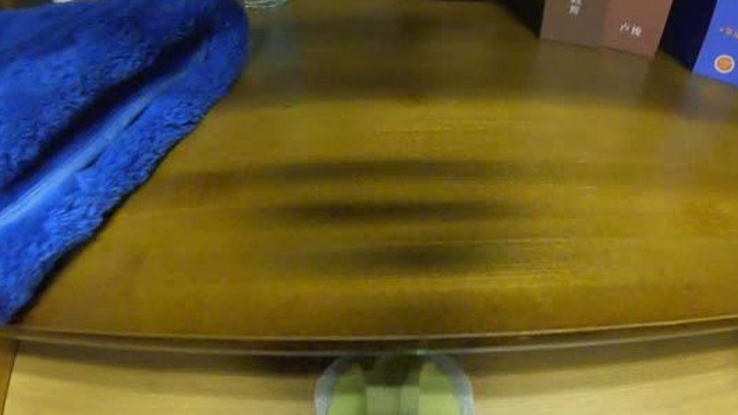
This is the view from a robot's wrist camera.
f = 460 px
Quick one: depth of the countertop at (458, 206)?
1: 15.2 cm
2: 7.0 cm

1

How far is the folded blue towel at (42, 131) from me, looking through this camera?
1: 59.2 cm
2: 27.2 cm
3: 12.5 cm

3

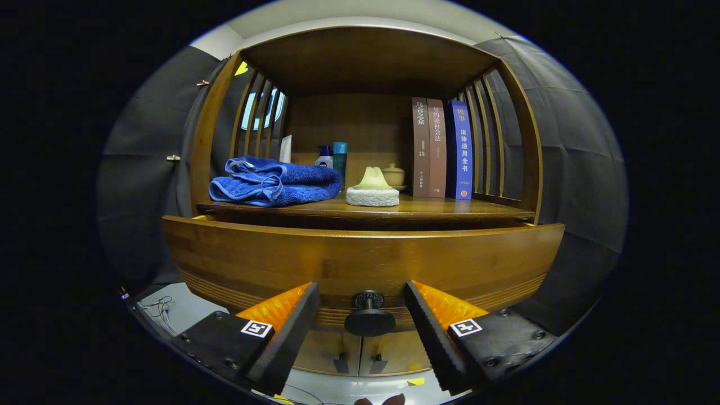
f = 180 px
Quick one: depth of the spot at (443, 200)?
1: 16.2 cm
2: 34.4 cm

2

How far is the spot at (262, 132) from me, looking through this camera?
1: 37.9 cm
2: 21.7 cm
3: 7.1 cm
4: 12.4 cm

1

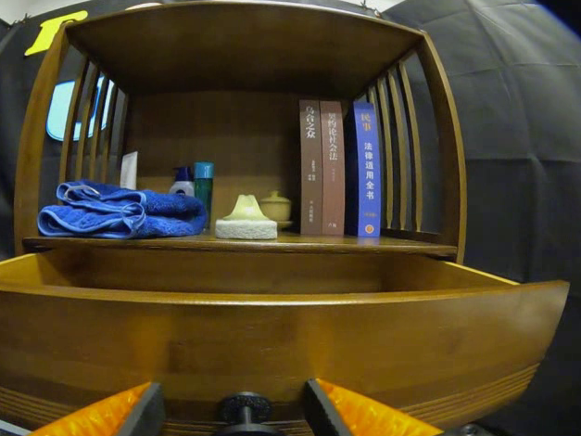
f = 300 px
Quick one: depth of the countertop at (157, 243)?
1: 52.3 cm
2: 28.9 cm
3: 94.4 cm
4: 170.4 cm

2

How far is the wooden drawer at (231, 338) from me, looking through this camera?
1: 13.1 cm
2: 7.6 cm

1

